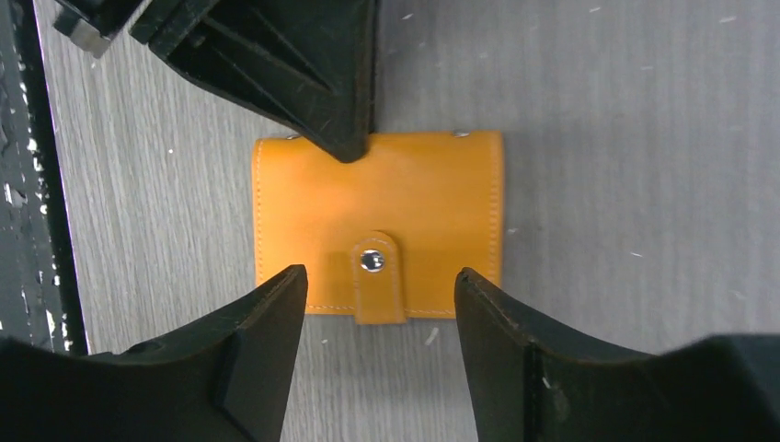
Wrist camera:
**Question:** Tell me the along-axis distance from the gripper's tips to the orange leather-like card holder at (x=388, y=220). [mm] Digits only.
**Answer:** 26

